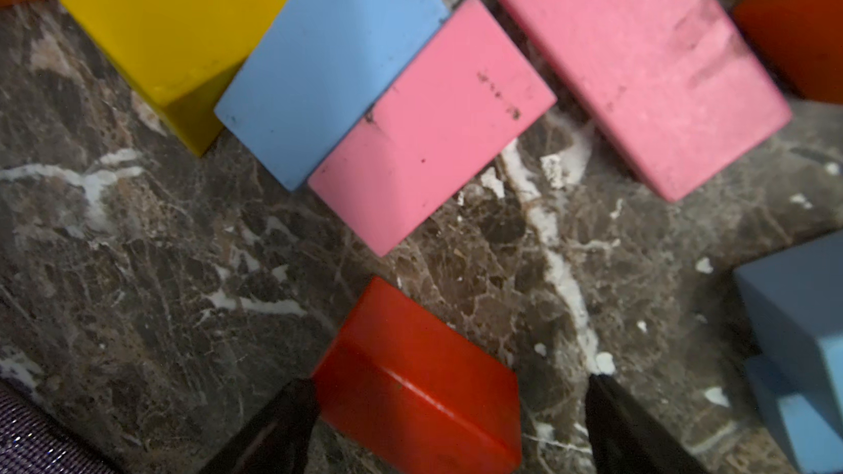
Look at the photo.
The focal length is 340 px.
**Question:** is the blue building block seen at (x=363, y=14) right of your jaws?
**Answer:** No

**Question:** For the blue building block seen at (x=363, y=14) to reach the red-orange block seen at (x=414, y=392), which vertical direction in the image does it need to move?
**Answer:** Down

